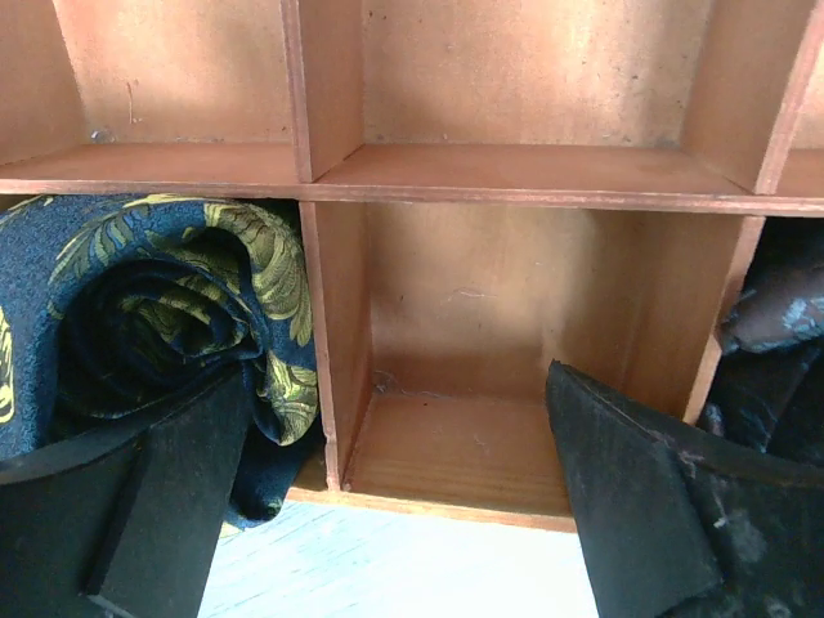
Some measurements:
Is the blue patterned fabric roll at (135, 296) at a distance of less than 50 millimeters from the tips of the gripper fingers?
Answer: No
